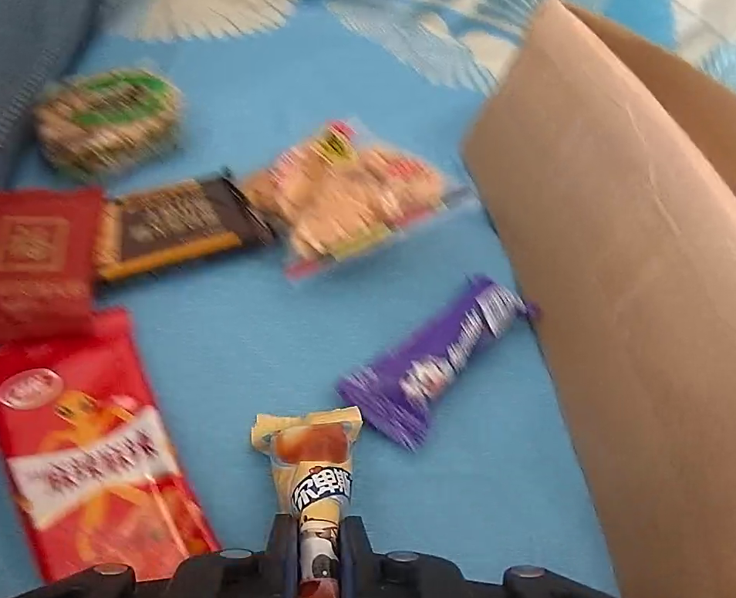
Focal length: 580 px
Based on this photo, what's the distance between the cardboard box at <684, 339> and the point at <508, 335>?
Answer:
I'd say 10.0 centimeters.
Based on this photo, what's the distance between the yellow snack pack at <309, 469> and the point at <495, 351>?
Answer:
I'd say 15.0 centimeters.
Based on this photo, what's the distance between the point at <540, 437> and the point at <385, 419>?
Answer:
I'd say 8.2 centimeters.
Based on this photo, what's the distance between the point at <234, 250> and the point at <168, 417>?
Answer:
I'd say 9.0 centimeters.
